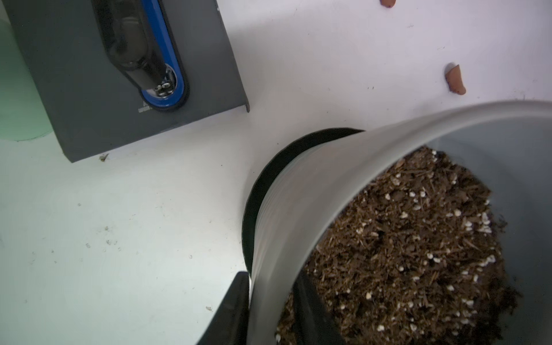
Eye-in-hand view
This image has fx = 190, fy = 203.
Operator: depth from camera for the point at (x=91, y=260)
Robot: 218 mm.
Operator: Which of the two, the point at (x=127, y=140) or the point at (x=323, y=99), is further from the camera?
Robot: The point at (x=323, y=99).
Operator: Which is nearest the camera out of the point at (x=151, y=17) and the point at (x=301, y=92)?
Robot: The point at (x=151, y=17).
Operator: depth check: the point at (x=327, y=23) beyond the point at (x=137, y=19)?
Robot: Yes.
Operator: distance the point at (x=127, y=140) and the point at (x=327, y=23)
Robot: 245 mm.
